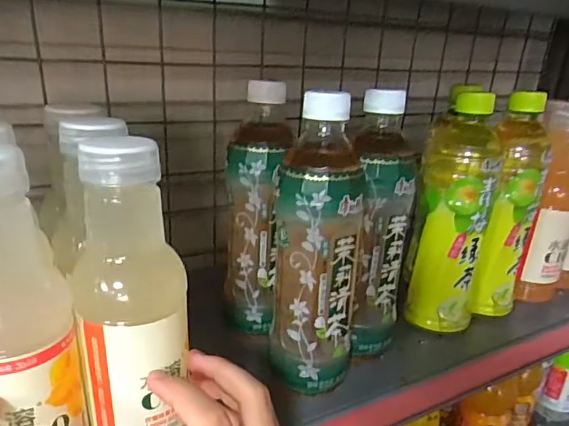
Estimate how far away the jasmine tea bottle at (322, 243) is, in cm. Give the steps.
Edge pixels: (326, 91), (309, 393)
Actual span ≈ 21.9 cm
Apparent span = sqrt((326 - 309)^2 + (393 - 91)^2) = 302 px
Focal length ≈ 490 px
Depth = focal length * actual span / apparent span = 490 * 21.9 / 302 = 35.5 cm
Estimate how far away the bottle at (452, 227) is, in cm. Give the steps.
Edge pixels: (476, 91), (428, 331)
Actual span ≈ 22.5 cm
Apparent span = sqrt((476 - 428)^2 + (331 - 91)^2) = 245 px
Depth = focal length * actual span / apparent span = 490 * 22.5 / 245 = 45.0 cm
